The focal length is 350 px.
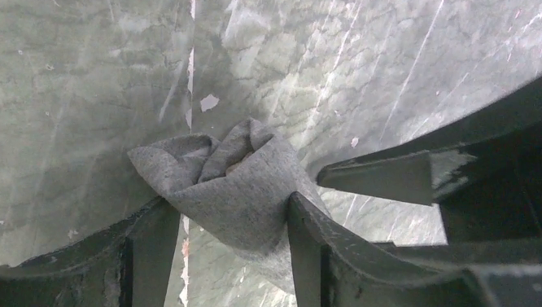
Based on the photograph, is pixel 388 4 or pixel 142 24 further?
pixel 388 4

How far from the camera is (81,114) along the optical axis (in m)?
0.114

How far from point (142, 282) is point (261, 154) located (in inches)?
2.49

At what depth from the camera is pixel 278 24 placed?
157mm

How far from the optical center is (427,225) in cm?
35.4

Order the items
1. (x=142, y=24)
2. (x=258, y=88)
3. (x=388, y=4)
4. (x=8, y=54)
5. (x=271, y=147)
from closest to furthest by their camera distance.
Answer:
(x=8, y=54), (x=142, y=24), (x=271, y=147), (x=258, y=88), (x=388, y=4)

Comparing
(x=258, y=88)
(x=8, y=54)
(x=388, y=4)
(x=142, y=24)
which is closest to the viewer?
(x=8, y=54)

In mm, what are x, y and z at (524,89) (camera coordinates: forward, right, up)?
(157, 108, 27)

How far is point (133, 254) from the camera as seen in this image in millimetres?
88

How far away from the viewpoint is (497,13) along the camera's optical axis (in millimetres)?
300

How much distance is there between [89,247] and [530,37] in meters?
0.436

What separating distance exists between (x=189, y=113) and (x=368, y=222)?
18.3cm

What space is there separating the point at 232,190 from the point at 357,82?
4.61 inches

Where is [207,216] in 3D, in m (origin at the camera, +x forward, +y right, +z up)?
(0.126, -0.023, -0.023)

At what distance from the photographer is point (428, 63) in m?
0.254

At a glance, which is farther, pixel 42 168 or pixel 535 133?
pixel 535 133

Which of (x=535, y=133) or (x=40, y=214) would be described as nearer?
(x=40, y=214)

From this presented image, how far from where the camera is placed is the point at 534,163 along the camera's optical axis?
164 millimetres

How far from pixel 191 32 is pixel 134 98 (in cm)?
3.3

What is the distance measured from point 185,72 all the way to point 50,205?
69mm

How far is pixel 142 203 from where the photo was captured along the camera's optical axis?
0.140 meters

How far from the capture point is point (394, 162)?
0.567 feet

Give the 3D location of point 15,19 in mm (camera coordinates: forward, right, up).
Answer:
(95, -73, 38)
